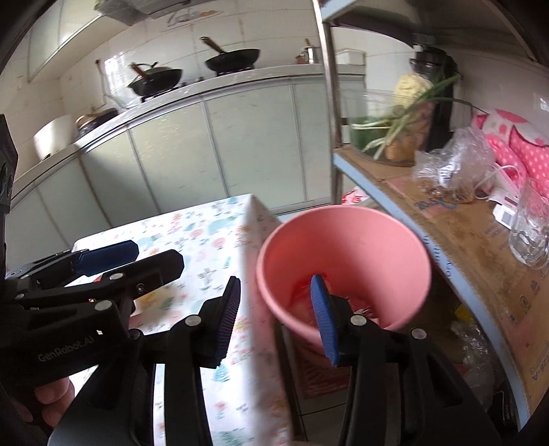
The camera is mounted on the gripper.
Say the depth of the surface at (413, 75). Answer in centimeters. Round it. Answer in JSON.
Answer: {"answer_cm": 27}
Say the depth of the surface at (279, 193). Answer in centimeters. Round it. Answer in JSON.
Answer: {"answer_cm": 110}
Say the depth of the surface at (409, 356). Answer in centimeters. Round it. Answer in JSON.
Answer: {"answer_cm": 5}
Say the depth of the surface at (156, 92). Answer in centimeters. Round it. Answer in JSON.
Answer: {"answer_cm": 86}
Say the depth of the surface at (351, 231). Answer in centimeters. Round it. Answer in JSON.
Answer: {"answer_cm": 34}
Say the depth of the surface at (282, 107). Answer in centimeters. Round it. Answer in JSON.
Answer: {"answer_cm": 84}
